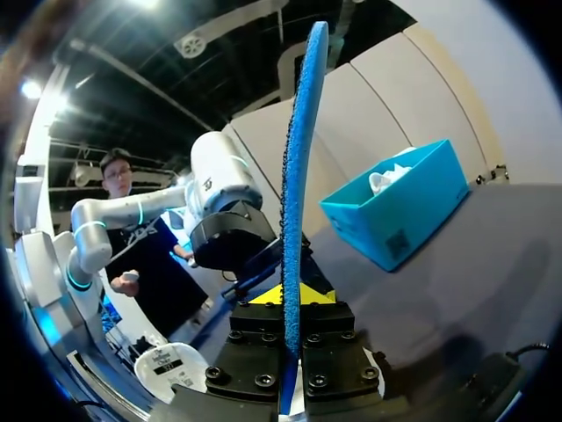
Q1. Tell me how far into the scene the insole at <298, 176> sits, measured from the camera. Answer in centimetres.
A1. Looks like 6.8 centimetres.

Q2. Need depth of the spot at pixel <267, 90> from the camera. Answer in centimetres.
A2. The depth is 457.7 centimetres.

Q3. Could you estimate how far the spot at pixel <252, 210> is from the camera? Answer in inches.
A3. Around 9.5 inches.

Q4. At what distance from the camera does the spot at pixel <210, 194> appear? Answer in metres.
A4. That's 0.245 metres.

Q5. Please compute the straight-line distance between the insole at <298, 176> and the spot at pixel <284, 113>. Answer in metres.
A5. Roughly 1.930 metres.

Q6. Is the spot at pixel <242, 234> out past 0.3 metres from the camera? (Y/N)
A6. N

